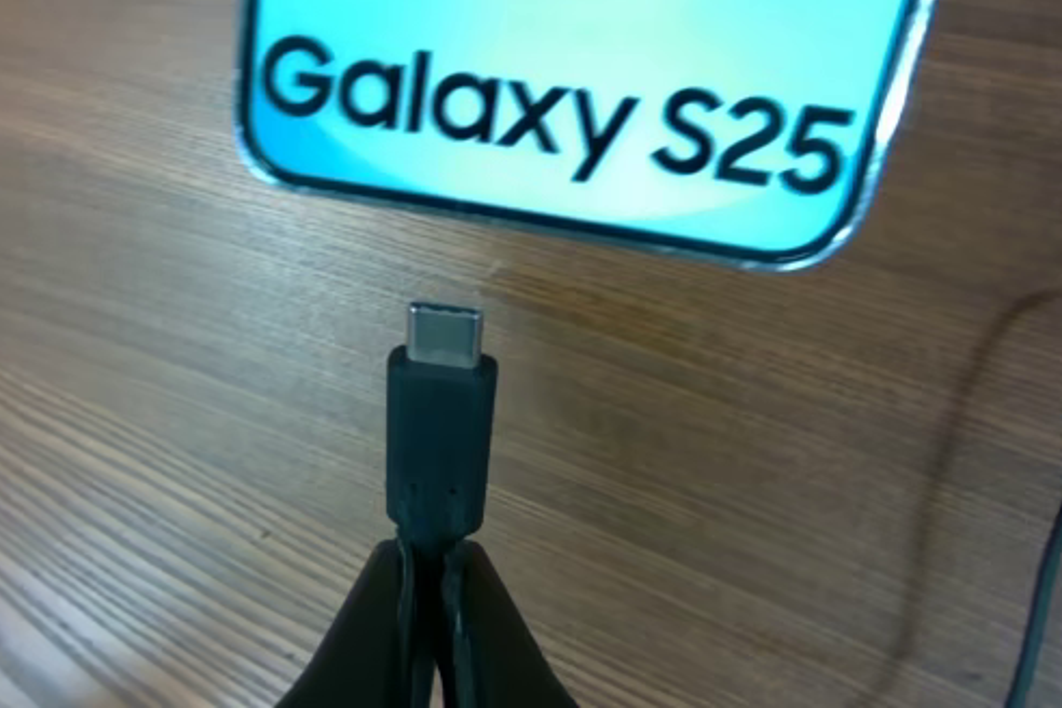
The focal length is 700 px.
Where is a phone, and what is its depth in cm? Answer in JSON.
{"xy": [607, 85], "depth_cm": 7.6}
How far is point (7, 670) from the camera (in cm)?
34.1
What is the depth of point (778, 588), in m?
0.26
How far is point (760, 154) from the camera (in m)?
0.07
